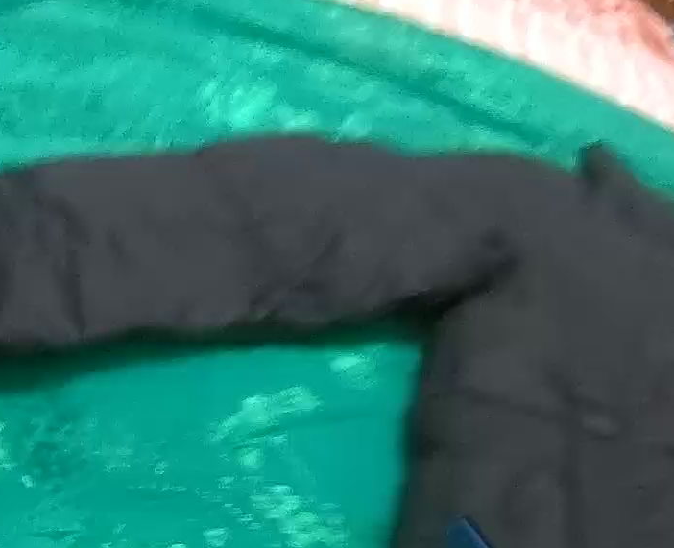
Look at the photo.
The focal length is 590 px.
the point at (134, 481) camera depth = 18.8 centimeters
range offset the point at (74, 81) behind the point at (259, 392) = 21.9 centimeters
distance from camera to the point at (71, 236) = 25.5 centimeters
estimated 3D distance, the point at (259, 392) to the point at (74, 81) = 36.3 centimeters
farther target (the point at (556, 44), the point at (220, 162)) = The point at (556, 44)
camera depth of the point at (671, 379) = 28.8 centimeters
